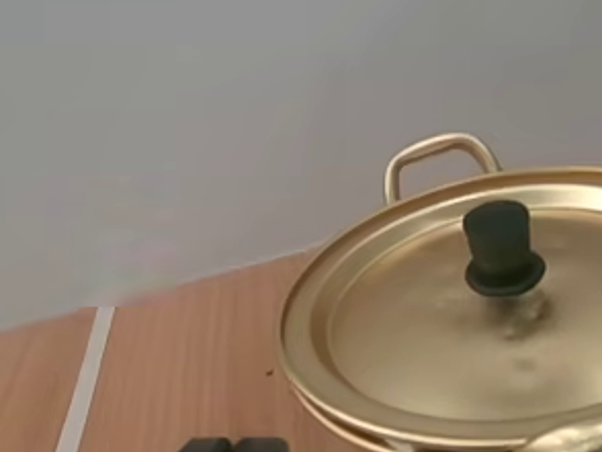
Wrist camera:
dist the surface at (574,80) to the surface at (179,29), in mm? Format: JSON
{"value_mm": 225}
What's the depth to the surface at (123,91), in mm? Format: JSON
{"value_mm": 448}
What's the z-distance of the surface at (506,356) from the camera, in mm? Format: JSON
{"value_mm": 247}
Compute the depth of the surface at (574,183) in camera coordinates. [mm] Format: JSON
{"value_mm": 330}
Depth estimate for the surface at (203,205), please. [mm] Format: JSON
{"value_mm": 485}
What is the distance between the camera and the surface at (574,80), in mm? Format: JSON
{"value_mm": 459}
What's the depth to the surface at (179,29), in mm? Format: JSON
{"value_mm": 434}
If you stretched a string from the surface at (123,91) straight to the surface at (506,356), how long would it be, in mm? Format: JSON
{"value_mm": 283}
